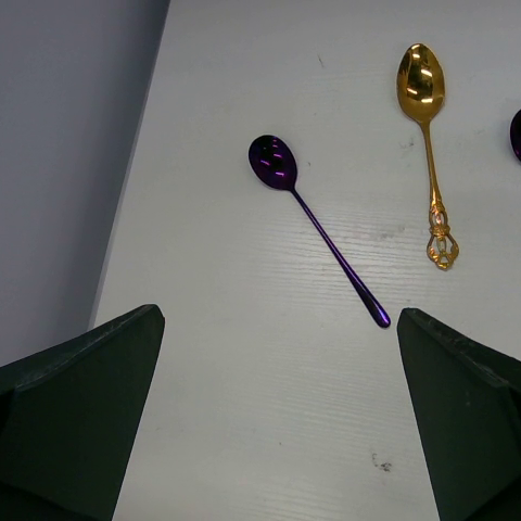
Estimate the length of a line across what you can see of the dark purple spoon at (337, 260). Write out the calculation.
Real size ≈ 20.4 cm
Opposite edges: (257, 139), (382, 327)
Size in the image = √((382 − 257)² + (327 − 139)²) = 226 px
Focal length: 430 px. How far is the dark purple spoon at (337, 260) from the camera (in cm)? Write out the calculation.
Depth = focal length × real size ÷ size in the image = 430 × 20.4 ÷ 226 = 38.8 cm
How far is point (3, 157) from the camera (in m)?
0.348
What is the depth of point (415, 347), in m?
0.131
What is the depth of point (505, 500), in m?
0.076
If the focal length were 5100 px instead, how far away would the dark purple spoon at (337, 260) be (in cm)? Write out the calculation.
Depth = focal length × real size ÷ size in the image = 5100 × 20.4 ÷ 226 = 460.4 cm
